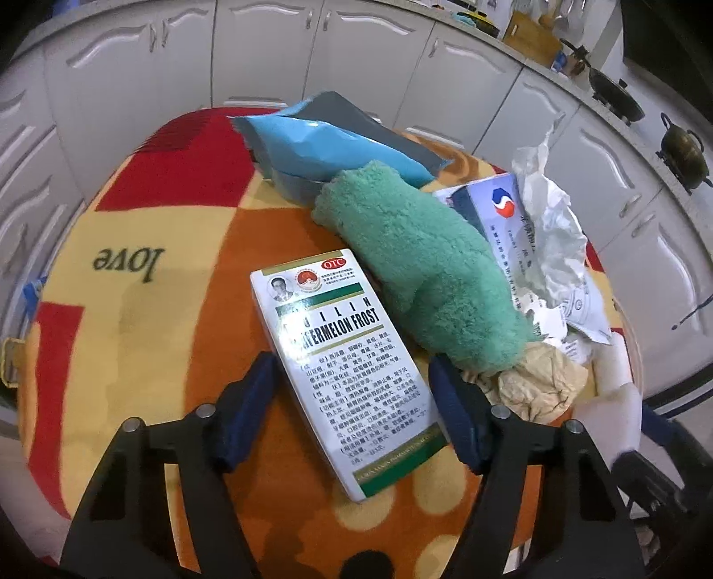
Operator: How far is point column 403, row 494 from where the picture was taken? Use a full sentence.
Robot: The camera sees point column 403, row 494 at a depth of 10.2 cm.
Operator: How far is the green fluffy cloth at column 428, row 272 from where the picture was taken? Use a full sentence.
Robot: The camera sees the green fluffy cloth at column 428, row 272 at a depth of 11.2 cm.
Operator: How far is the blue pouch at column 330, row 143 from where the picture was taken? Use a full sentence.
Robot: The camera sees the blue pouch at column 330, row 143 at a depth of 11.3 cm.
